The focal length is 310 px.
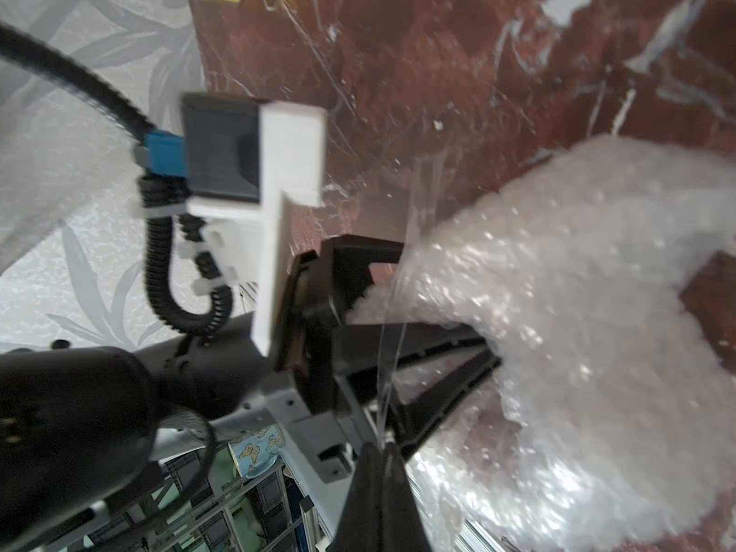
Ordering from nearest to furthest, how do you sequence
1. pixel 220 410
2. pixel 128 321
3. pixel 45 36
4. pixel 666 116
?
pixel 666 116 → pixel 220 410 → pixel 45 36 → pixel 128 321

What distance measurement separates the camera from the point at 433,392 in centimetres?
13.6

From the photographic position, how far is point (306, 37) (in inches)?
10.54

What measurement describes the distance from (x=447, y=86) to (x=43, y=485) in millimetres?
228

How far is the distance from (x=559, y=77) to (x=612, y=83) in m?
0.02

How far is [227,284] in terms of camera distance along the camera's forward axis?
0.454 feet

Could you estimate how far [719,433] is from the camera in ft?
0.28

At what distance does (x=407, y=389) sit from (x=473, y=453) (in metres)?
0.04

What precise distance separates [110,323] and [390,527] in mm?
739

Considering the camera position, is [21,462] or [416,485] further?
[416,485]

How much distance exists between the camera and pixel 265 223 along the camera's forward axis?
0.368 ft

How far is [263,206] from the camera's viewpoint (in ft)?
0.36

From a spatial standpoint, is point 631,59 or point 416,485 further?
point 416,485

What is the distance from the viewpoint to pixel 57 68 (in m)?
0.10

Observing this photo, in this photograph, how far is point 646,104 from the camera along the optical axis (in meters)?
0.12

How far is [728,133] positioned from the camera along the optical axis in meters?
0.10

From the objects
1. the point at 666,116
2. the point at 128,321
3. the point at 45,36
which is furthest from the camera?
the point at 128,321

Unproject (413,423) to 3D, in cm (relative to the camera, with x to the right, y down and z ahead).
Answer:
(2.0, 6.0, 13.3)

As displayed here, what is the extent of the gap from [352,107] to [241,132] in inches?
6.68

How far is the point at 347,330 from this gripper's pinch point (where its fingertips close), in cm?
4.0

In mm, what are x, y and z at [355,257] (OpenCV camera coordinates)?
(-7, -10, 181)

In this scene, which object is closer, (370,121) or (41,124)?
(370,121)

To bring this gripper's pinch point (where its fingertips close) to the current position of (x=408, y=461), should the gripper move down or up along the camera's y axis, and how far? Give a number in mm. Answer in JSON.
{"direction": "down", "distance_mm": 24}

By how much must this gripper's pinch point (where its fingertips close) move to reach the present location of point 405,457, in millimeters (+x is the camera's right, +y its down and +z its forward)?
(13, 21, 37)

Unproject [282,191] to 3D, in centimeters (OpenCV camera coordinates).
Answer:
(-3.0, -2.7, 10.9)

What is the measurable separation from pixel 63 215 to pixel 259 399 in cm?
59.1

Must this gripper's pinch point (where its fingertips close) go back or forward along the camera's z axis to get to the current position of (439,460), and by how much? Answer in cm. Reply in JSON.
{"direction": "forward", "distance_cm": 3.8}
